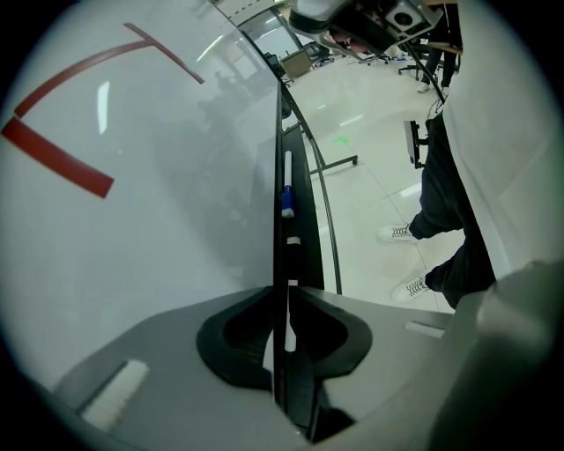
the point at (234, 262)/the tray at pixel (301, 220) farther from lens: the tray at pixel (301, 220)
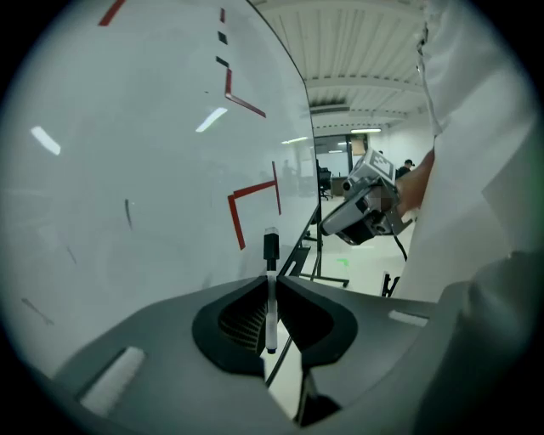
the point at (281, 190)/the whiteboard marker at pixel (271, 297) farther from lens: the point at (281, 190)
